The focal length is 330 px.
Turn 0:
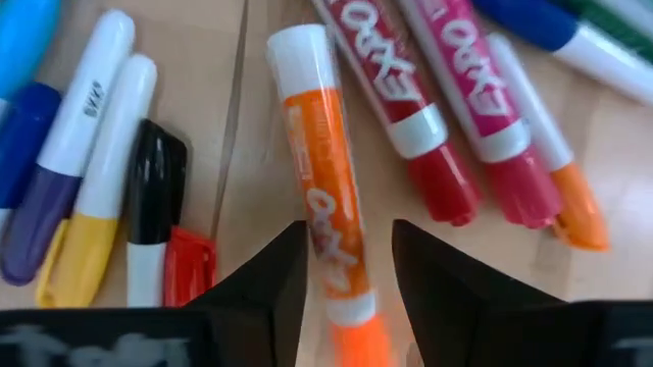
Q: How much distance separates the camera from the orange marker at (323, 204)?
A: The scene depth at the orange marker at (323, 204) is 9.8 cm.
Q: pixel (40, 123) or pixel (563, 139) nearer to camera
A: Comparing pixel (40, 123) with pixel (563, 139), the nearer to the camera is pixel (40, 123).
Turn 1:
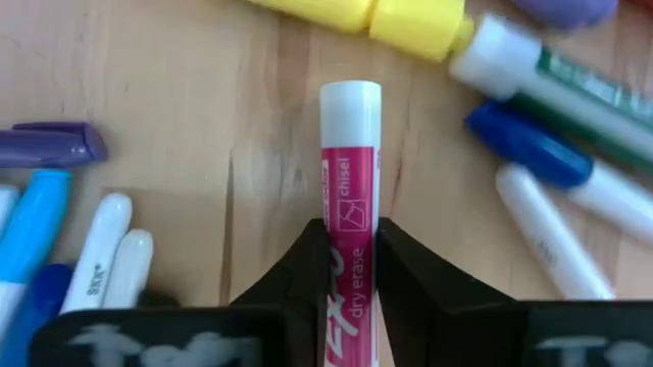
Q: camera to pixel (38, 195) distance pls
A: As far as I can tell, pixel (38, 195) is 10.2 cm from the camera.
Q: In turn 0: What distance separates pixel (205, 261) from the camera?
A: The estimated depth of pixel (205, 261) from the camera is 11.0 cm.
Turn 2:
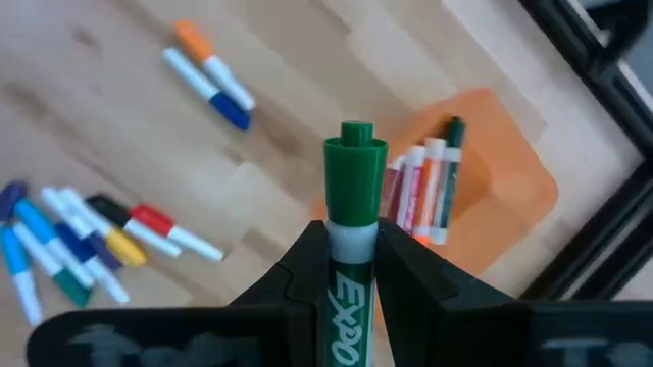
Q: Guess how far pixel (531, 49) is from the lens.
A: The z-distance from the camera to pixel (531, 49) is 31.3 cm.
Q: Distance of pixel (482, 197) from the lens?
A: Relative to the camera, pixel (482, 197) sits at a depth of 33.5 cm.
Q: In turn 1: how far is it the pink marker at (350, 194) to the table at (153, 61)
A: The table at (153, 61) lies at a distance from the pink marker at (350, 194) of about 7.7 cm.
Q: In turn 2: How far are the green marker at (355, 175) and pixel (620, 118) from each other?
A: The green marker at (355, 175) and pixel (620, 118) are 38.4 cm apart.
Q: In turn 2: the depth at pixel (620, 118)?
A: Measured from the camera, pixel (620, 118) is 33.2 cm away.
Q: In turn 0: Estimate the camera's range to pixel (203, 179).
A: The scene depth at pixel (203, 179) is 11.2 cm.
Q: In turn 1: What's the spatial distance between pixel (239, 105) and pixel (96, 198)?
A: The estimated distance from pixel (96, 198) to pixel (239, 105) is 5.8 cm.
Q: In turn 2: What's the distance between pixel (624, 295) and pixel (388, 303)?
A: A straight line from pixel (624, 295) to pixel (388, 303) would be 44.1 cm long.
